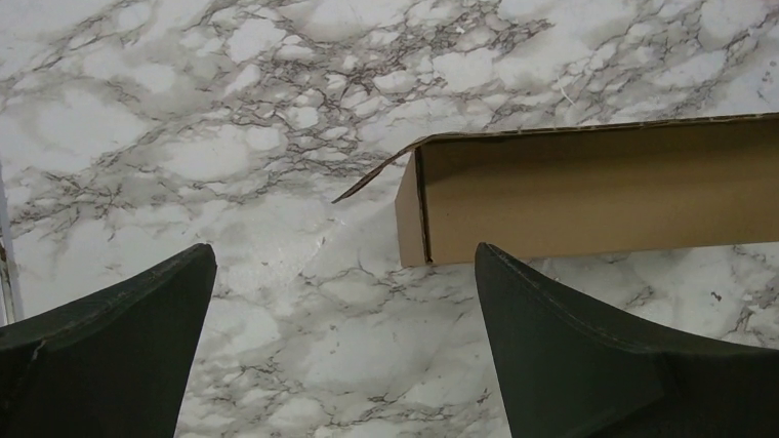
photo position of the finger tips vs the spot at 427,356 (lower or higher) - Higher.
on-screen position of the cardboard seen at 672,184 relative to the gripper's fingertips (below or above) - Above.
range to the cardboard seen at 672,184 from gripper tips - 17.9 cm.
